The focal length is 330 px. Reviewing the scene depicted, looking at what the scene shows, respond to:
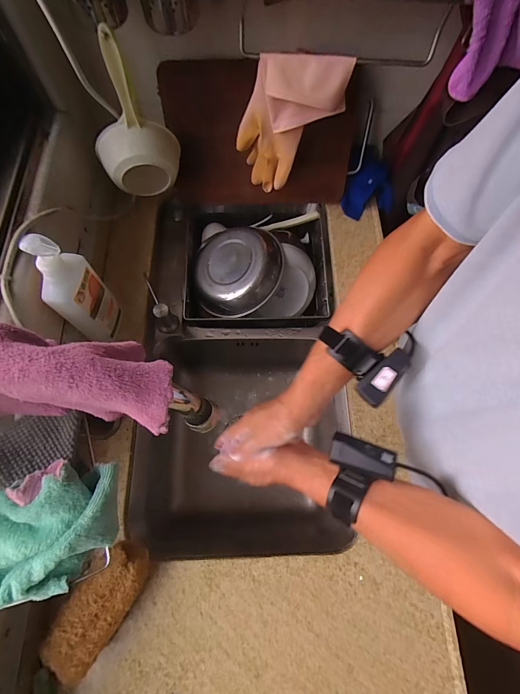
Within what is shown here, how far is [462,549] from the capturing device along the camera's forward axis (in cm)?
29.1

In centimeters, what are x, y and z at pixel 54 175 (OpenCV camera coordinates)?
(-33.3, -27.7, 52.8)

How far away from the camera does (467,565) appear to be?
11.10 inches

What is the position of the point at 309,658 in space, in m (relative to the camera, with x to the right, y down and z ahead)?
(0.070, 0.439, 0.459)

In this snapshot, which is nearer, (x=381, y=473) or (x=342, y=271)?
(x=381, y=473)

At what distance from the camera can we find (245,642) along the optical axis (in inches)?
18.20

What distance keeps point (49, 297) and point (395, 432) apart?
576 millimetres

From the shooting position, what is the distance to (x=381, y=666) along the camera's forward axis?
461 mm

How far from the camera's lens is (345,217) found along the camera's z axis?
2.376ft

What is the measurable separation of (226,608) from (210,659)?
0.06m

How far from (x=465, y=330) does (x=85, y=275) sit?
48.7 cm

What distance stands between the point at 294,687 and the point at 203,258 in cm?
72.2

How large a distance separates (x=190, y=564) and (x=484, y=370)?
18.77 inches

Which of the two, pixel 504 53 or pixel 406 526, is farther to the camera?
pixel 504 53

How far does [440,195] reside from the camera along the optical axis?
28.0 centimetres

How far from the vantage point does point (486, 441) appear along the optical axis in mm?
280

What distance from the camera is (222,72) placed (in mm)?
581

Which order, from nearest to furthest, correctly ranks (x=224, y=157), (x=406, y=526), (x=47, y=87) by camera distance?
(x=406, y=526) < (x=47, y=87) < (x=224, y=157)

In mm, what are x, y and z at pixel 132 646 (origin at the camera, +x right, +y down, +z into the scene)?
(-177, 416, 453)

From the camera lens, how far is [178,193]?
2.360ft

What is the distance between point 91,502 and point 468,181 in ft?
1.37

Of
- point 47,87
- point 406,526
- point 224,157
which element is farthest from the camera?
point 224,157

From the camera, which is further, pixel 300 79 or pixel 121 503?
pixel 121 503
